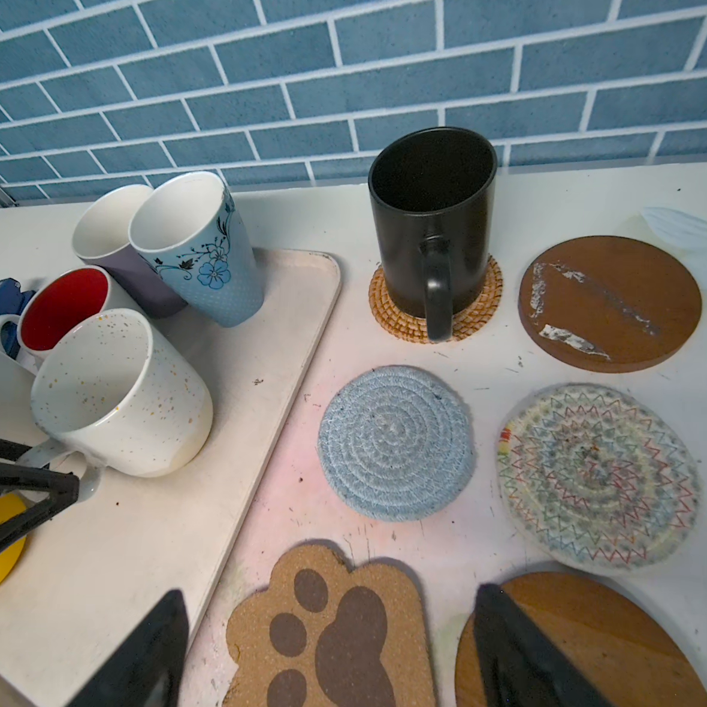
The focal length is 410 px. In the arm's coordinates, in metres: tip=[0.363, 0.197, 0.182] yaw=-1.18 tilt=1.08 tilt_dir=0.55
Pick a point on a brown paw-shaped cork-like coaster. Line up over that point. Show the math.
Brown paw-shaped cork-like coaster: at (325, 637)
Where the gripper would land: (401, 640)
Error right in the picture ≈ -0.045 m
Error up in the picture ≈ 0.002 m
Picture right, in the arm's axes = (cos(yaw), sin(yaw)) = (cos(-1.18), sin(-1.18)) = (0.381, -0.925)
Picture up, in the arm's axes = (-sin(yaw), cos(yaw)) = (0.925, 0.381)
Move = error right × picture right + error up × picture up = -0.045 × (0.381, -0.925) + 0.002 × (0.925, 0.381) = (-0.015, 0.042) m
Goal = tip + move = (0.363, 0.197) + (-0.015, 0.042) = (0.348, 0.239) m
Distance to move = √((-0.015)² + 0.042²) = 0.045 m
Lined up already (within 0.02 m)? 0.045 ≥ 0.02, so no
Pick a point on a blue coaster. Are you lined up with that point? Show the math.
Blue coaster: at (397, 453)
Where the gripper would land: (401, 640)
Error right in the picture ≈ 0.008 m
Error up in the picture ≈ 0.101 m
Picture right, in the arm's axes = (cos(yaw), sin(yaw)) = (cos(-1.18), sin(-1.18)) = (0.381, -0.925)
Picture up, in the arm's axes = (-sin(yaw), cos(yaw)) = (0.925, 0.381)
Move = error right × picture right + error up × picture up = 0.008 × (0.381, -0.925) + 0.101 × (0.925, 0.381) = (0.096, 0.031) m
Goal = tip + move = (0.363, 0.197) + (0.096, 0.031) = (0.459, 0.228) m
Distance to move = √(0.096² + 0.031²) = 0.101 m
Lined up (within 0.02 m)? 0.101 ≥ 0.02, so no
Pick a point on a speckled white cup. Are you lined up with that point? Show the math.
Speckled white cup: at (142, 430)
Where the gripper would land: (401, 640)
Error right in the picture ≈ -0.145 m
Error up in the picture ≈ 0.106 m
Picture right, in the arm's axes = (cos(yaw), sin(yaw)) = (cos(-1.18), sin(-1.18)) = (0.381, -0.925)
Picture up, in the arm's axes = (-sin(yaw), cos(yaw)) = (0.925, 0.381)
Move = error right × picture right + error up × picture up = -0.145 × (0.381, -0.925) + 0.106 × (0.925, 0.381) = (0.043, 0.175) m
Goal = tip + move = (0.363, 0.197) + (0.043, 0.175) = (0.406, 0.372) m
Distance to move = √(0.043² + 0.175²) = 0.180 m
Lined up (within 0.02 m)? 0.180 ≥ 0.02, so no
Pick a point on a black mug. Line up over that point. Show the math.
Black mug: at (433, 173)
Where the gripper would land: (401, 640)
Error right in the picture ≈ 0.062 m
Error up in the picture ≈ 0.271 m
Picture right, in the arm's axes = (cos(yaw), sin(yaw)) = (cos(-1.18), sin(-1.18)) = (0.381, -0.925)
Picture up, in the arm's axes = (-sin(yaw), cos(yaw)) = (0.925, 0.381)
Move = error right × picture right + error up × picture up = 0.062 × (0.381, -0.925) + 0.271 × (0.925, 0.381) = (0.274, 0.046) m
Goal = tip + move = (0.363, 0.197) + (0.274, 0.046) = (0.637, 0.243) m
Distance to move = √(0.274² + 0.046²) = 0.278 m
Lined up already (within 0.02 m)? 0.278 ≥ 0.02, so no
